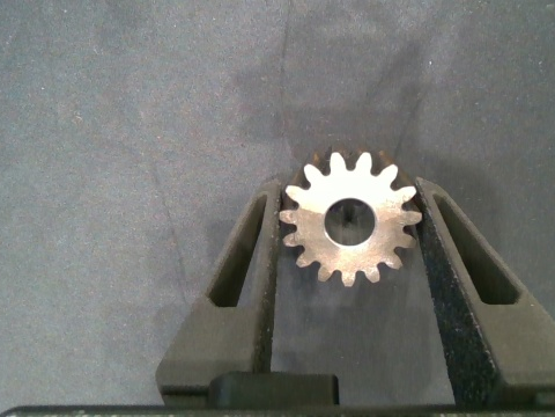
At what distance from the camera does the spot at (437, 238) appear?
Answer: 9.1cm
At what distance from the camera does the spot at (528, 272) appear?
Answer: 12.8cm
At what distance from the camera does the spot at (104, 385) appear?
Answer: 17.8cm
